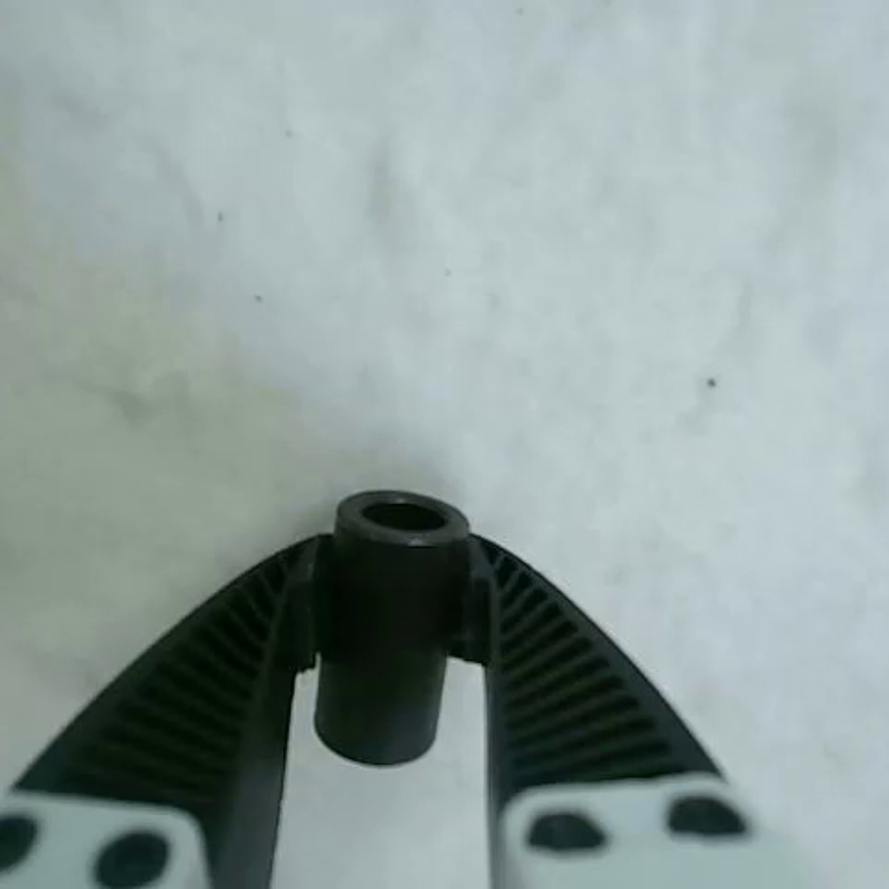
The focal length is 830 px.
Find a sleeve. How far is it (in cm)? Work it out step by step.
Pixel: (389, 669)
Endpoints: (393, 765), (421, 496)
Size in the image = √((421 - 393)² + (765 - 496)²) = 270 px
True size ≈ 3.9 cm
Distance = focal length · true size / size in the image = 830 · 3.9 / 270 = 12.0 cm
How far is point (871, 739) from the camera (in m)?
0.140
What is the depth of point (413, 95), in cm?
11.2
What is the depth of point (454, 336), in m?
0.120
